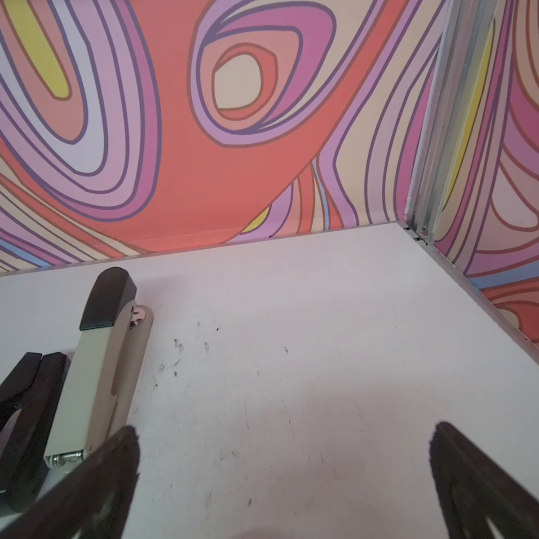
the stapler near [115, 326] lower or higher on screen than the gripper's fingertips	higher
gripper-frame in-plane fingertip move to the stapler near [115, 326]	left by 13.7 centimetres, down by 5.6 centimetres
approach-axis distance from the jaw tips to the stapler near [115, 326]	13.0 centimetres
